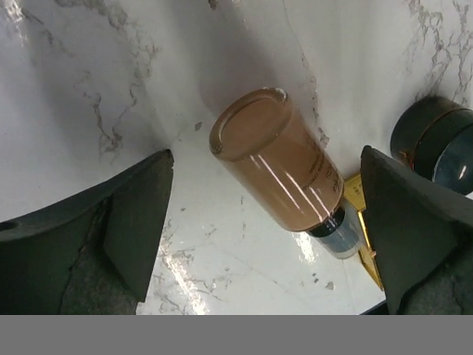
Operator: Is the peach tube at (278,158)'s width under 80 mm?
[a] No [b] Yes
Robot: b
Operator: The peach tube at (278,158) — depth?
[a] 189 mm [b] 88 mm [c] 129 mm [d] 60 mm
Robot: c
